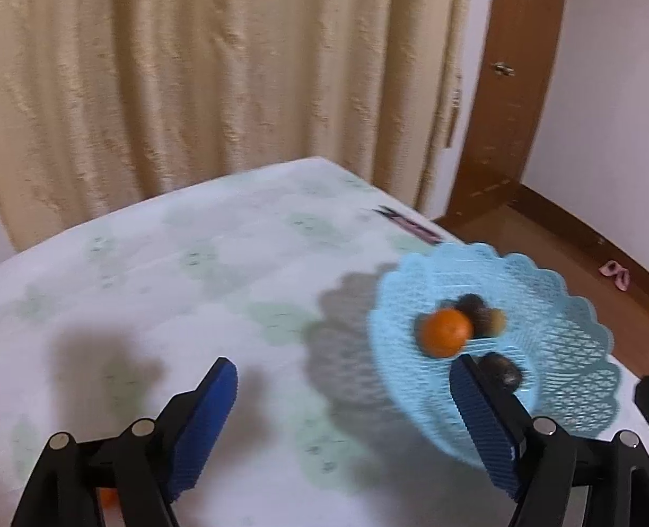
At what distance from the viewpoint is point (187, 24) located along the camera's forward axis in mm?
458

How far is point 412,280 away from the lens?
0.264 meters

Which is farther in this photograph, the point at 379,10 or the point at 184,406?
the point at 379,10

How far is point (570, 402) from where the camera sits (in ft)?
0.614

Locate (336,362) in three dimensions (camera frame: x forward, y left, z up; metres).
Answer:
(0.246, -0.009, -0.077)

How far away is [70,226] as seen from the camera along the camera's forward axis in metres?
0.505

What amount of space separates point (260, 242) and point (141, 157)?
37.6 cm

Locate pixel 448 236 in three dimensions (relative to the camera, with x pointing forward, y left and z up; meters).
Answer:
(0.387, -0.154, 0.035)

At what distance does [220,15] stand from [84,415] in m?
0.608

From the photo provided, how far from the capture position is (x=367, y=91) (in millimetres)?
724

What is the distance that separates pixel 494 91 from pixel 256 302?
1.559 meters

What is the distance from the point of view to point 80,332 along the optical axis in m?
0.244

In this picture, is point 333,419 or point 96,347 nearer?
point 333,419

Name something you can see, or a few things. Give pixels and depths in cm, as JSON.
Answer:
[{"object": "orange", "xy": [445, 332], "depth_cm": 23.1}]

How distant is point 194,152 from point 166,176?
128 millimetres

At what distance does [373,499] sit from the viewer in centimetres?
16.3

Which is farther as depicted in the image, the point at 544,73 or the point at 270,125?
the point at 544,73

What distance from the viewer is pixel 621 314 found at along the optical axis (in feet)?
4.271
